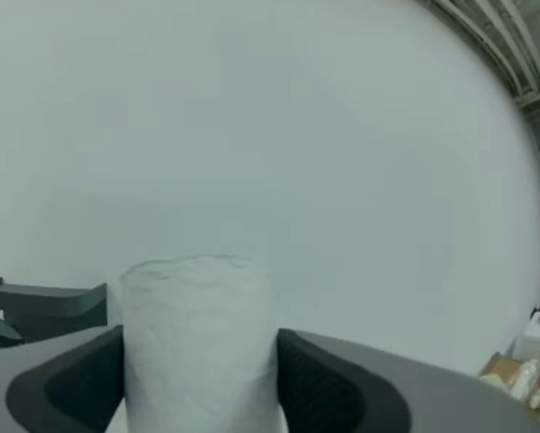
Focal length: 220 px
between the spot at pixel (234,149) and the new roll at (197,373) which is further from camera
the spot at pixel (234,149)
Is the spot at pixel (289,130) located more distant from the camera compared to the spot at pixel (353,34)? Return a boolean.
false
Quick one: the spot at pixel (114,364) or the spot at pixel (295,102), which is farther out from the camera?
the spot at pixel (295,102)
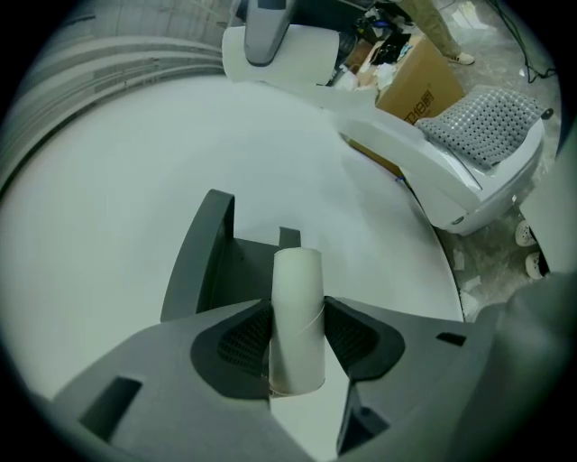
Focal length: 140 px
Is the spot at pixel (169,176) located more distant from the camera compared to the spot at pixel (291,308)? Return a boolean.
true
